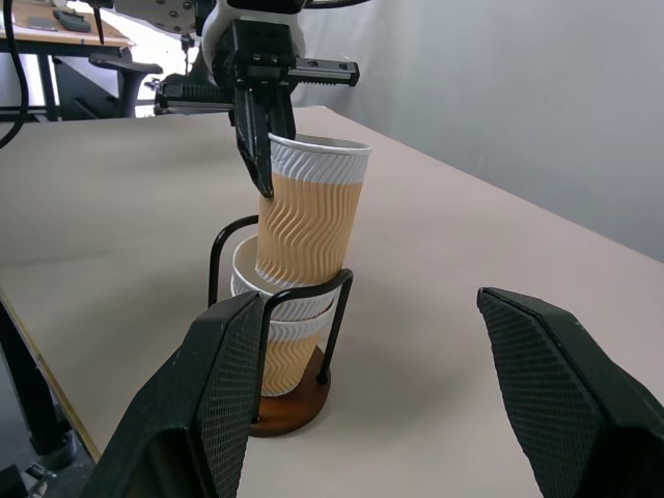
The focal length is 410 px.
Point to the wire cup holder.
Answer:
(285, 411)

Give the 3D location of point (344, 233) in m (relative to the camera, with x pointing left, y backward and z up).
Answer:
(-0.011, -0.237, 0.010)

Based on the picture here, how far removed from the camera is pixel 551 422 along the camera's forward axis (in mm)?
72

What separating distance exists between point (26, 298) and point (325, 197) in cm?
30.3

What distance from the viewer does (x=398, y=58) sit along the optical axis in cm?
101.2

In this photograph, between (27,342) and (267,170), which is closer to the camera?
(267,170)

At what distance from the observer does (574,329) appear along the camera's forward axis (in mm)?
75

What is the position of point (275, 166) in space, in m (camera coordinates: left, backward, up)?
(0.026, -0.215, 0.044)

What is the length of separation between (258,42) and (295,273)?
13.1cm

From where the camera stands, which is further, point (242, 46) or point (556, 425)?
point (242, 46)

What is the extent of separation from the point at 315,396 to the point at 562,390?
0.256 metres

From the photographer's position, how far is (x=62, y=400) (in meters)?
0.284

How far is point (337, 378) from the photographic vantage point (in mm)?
335

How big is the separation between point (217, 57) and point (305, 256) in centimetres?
12.4

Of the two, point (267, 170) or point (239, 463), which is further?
point (267, 170)

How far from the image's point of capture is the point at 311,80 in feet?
0.812

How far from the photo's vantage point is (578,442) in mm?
65

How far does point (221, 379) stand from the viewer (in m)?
0.071
